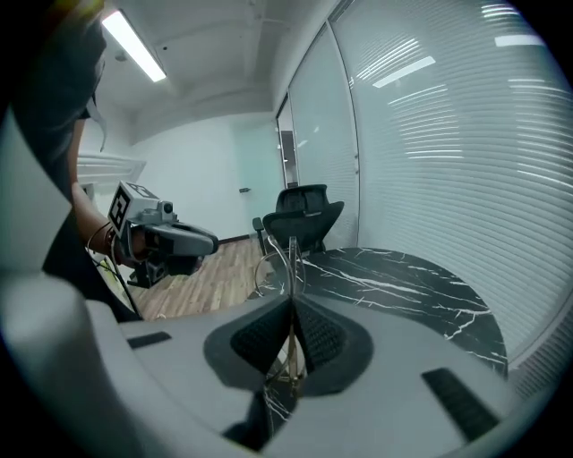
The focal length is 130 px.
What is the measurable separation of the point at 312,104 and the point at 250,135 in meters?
1.679

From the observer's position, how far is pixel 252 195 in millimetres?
2498

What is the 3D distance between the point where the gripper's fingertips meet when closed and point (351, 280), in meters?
0.403

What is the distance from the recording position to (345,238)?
0.984 meters

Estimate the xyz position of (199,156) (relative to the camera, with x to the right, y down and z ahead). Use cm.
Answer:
(-165.6, -129.6, 204.6)

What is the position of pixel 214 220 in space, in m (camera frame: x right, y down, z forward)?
(-1.440, -0.129, 2.400)

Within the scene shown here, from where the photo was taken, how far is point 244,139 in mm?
2202

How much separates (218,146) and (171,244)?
273.2cm

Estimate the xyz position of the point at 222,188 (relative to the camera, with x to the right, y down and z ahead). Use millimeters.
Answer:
(-1242, -727, 2311)

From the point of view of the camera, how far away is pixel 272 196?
2.614 m

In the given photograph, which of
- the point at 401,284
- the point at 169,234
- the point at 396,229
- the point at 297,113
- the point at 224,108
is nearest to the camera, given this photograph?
the point at 169,234

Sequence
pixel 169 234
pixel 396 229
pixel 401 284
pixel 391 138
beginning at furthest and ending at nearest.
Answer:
pixel 396 229 → pixel 391 138 → pixel 401 284 → pixel 169 234

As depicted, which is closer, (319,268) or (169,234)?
(169,234)

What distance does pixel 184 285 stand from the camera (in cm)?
141.5

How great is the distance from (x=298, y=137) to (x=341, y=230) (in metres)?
1.189

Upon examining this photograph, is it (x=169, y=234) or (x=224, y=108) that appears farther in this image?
(x=224, y=108)

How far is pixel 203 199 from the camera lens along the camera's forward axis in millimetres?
2249

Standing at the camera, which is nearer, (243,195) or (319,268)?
(319,268)

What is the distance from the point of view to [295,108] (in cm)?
130.1

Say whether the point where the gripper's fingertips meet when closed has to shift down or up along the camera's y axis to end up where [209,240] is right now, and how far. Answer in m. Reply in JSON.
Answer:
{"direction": "up", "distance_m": 0.036}

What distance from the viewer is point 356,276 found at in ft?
1.412

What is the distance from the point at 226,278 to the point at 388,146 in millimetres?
1949

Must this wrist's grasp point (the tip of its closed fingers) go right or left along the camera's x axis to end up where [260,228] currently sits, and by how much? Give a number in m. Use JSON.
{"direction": "left", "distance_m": 0.231}

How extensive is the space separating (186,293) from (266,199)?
202.8cm

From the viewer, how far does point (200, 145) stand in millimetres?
2001

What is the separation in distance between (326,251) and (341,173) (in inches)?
22.97

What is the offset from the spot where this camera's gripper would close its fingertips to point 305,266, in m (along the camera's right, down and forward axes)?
(0.075, 0.107, 0.432)
